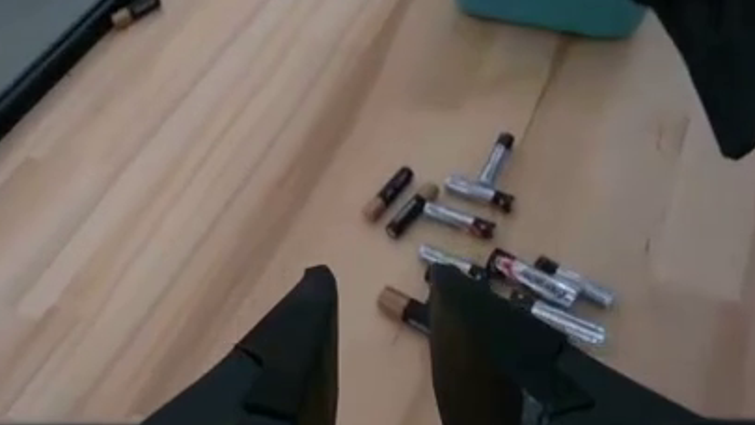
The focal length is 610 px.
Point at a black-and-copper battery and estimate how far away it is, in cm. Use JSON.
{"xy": [396, 185], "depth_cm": 38.3}
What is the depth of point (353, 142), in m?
0.421
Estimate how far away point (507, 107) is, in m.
0.415
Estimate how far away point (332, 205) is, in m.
0.392
